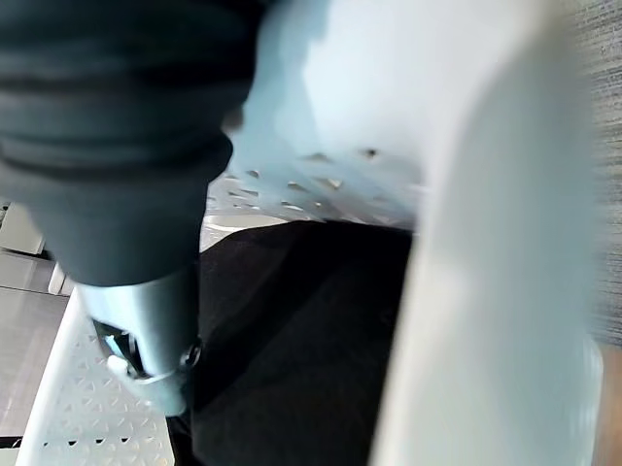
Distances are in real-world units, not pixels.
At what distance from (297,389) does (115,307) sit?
0.061 metres

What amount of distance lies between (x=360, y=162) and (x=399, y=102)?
1.7 cm

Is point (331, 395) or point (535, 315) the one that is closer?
point (535, 315)

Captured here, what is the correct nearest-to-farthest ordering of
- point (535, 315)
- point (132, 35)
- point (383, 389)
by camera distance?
point (132, 35) < point (535, 315) < point (383, 389)

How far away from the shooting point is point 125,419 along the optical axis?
22.3cm

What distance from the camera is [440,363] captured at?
72mm

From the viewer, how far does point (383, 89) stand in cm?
5.6

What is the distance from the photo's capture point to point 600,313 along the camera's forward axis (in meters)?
0.069

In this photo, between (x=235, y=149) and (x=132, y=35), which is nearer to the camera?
(x=132, y=35)

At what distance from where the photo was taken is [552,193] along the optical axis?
0.240ft

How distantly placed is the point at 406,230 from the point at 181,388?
0.310 ft

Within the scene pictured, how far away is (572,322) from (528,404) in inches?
0.81

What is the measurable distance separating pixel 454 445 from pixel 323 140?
7.4 centimetres

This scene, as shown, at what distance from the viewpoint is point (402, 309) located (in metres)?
0.103

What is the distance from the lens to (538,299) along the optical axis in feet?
0.223

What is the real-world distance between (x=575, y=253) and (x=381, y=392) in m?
0.061

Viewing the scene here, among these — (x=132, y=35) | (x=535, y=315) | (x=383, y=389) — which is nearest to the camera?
(x=132, y=35)

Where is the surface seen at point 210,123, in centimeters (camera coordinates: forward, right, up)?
(6.5, -1.8, 2.6)

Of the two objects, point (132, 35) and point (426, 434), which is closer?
point (132, 35)

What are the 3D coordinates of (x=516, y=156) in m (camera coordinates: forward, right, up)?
(0.071, 0.050, 0.021)

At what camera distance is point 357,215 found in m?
0.110

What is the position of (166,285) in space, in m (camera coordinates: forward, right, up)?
(0.081, -0.034, -0.010)

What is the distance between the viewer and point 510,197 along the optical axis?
70 mm
